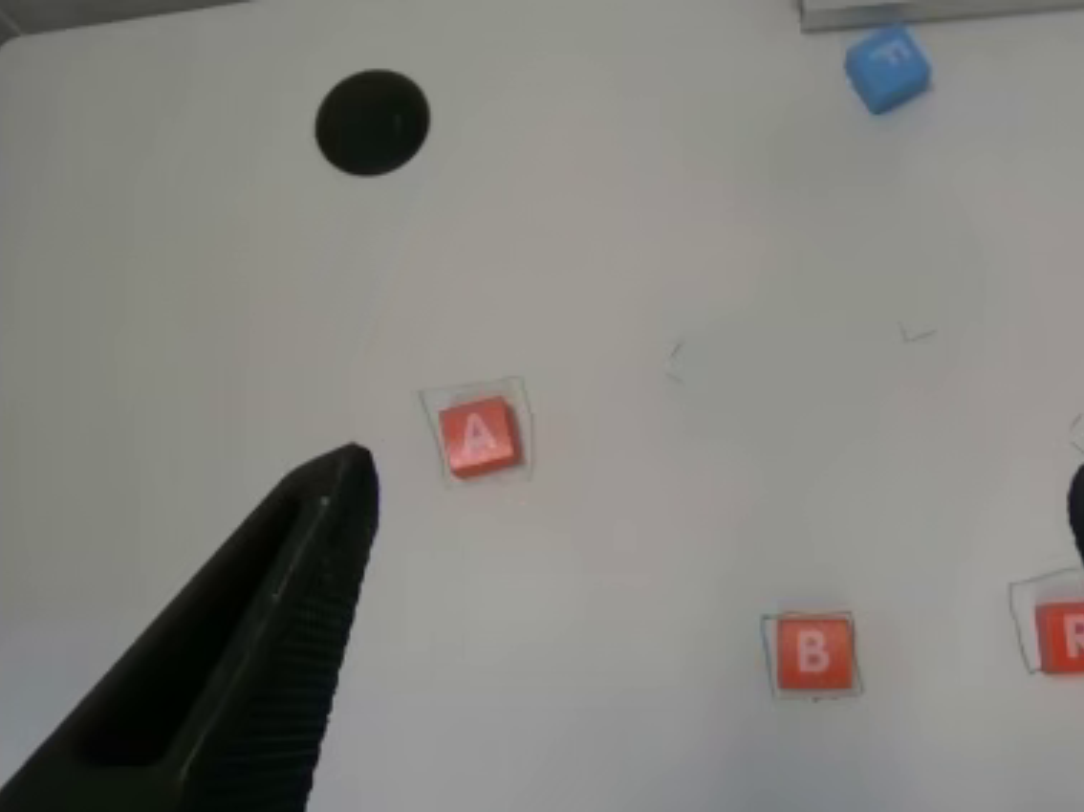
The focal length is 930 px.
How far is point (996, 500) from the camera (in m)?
0.413
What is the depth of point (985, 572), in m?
0.408
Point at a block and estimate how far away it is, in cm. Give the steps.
Position in the image: (887, 70)
Endpoints: (853, 85), (920, 52)
Size in pixels = sqrt((920 - 853)**2 + (85 - 52)**2) = 75 px
Actual size ~ 3.4 cm
Depth = focal length * actual size / size in pixels = 930 * 3.4 / 75 = 42.2 cm
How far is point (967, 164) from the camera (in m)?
0.441
